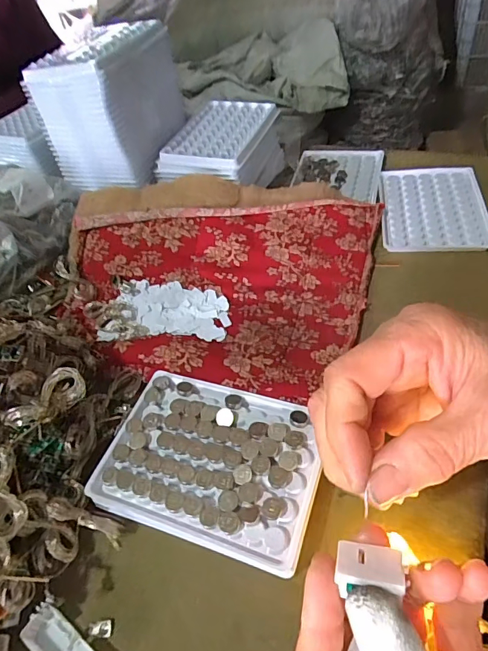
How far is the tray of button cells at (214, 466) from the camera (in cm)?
27.0
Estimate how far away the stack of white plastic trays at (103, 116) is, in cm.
44.3
